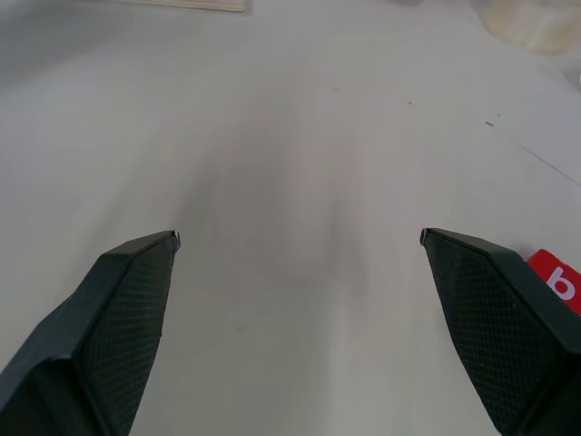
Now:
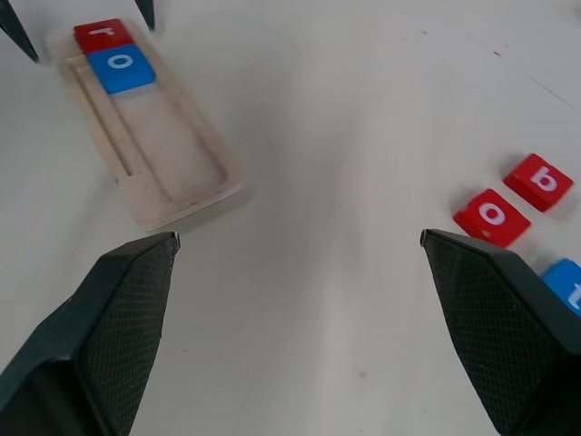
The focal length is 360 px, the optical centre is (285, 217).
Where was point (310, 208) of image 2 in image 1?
[272, 328]
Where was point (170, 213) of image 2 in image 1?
hidden
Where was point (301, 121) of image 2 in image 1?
[269, 209]
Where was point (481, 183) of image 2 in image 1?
hidden
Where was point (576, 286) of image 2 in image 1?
out of view
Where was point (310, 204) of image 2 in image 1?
[272, 323]
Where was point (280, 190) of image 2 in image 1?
[236, 303]
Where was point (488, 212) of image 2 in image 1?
hidden
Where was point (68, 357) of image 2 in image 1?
on the gripper
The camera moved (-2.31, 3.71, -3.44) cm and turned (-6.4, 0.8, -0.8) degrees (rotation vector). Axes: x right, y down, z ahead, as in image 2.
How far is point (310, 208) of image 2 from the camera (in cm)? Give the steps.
Same point in image 1: (272, 328)
Lens distortion: small
With the camera's turn undone = (272, 328) rotated by (6.4, -0.8, 0.8) degrees = (266, 285)
Disparity in y = 285 − 208 = 77 px
Pixels from centre = 285 − 217 = 68 px
Depth = (focal length × move down − pixels from centre × move ahead) ÷ disparity = (360 × 3.71 − 68 × (-3.44)) ÷ 77 = (1335.6 − (-233.92)) ÷ 77 = 1569.52 ÷ 77 = 20.4 cm
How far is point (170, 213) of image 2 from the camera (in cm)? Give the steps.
Same point in image 1: hidden, so can't triangulate
Estimated depth ≈ 19.5 cm
